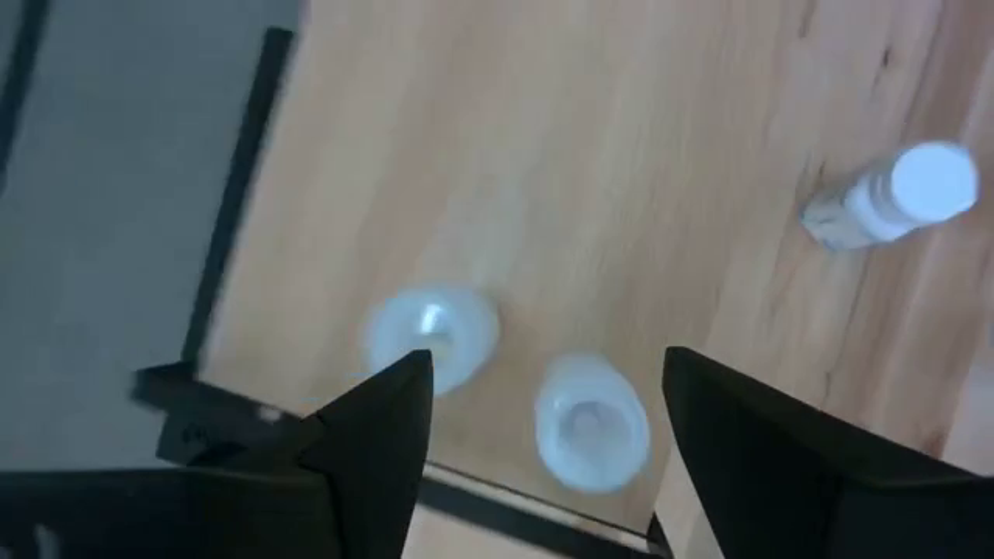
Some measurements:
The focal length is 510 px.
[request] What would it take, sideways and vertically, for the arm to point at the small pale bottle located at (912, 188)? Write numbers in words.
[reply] right by nineteen centimetres, then up by two centimetres
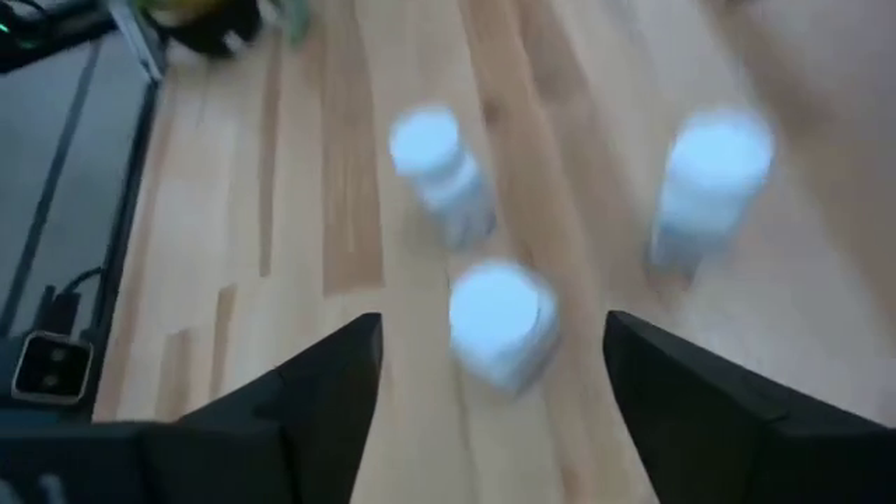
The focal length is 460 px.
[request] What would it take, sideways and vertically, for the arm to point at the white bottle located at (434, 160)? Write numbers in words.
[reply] left by two centimetres, then up by two centimetres
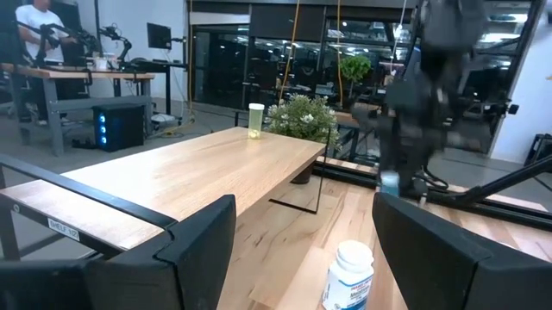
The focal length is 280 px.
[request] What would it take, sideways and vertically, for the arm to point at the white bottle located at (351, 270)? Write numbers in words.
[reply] right by seven centimetres, then down by seventeen centimetres
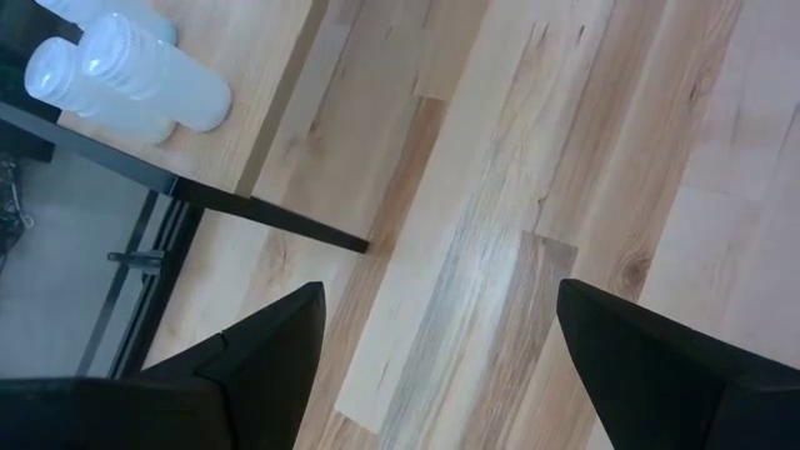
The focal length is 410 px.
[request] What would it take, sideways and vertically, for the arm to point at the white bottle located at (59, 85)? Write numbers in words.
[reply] left by seventeen centimetres, then up by five centimetres
